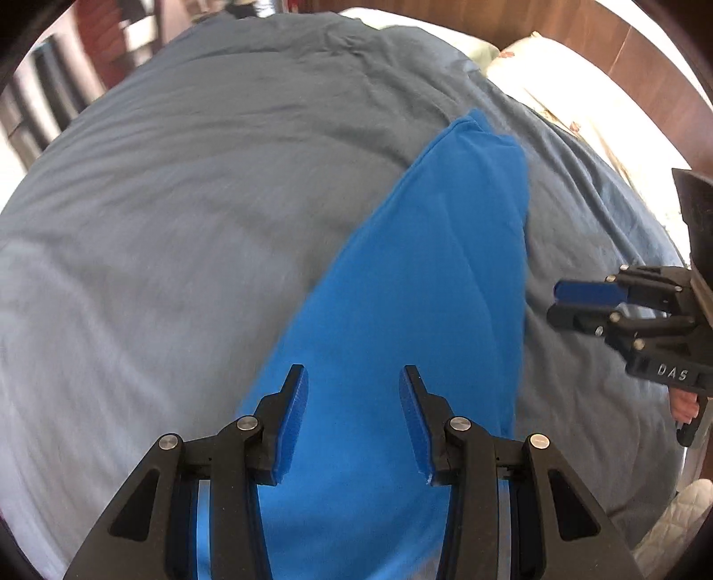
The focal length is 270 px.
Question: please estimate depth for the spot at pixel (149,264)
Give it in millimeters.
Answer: Around 207 mm.

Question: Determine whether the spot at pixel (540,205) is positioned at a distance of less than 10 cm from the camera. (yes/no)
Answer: No.

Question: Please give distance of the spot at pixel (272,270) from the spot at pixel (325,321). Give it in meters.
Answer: I'd say 0.069 m.

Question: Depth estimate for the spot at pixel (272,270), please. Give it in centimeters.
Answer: About 21.5 cm.

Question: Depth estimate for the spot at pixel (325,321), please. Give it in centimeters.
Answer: The camera is 18.2 cm from the spot at pixel (325,321).

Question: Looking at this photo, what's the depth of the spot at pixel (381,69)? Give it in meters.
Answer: Approximately 0.342 m.

